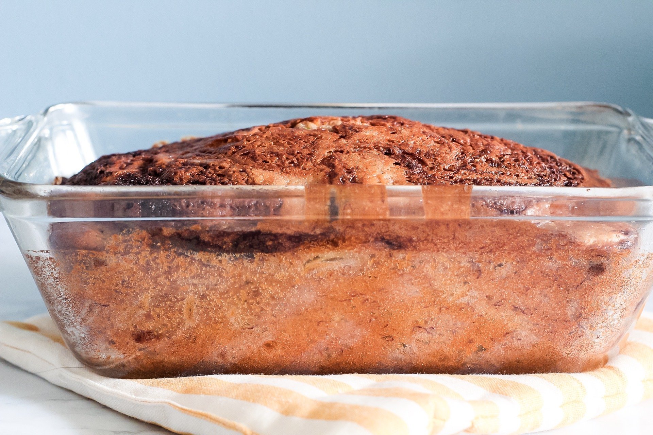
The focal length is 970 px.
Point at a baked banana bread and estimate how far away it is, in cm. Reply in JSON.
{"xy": [338, 261], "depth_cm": 31.9}
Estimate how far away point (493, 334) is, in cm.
33.2
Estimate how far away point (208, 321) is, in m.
0.326
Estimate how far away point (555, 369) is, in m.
0.343
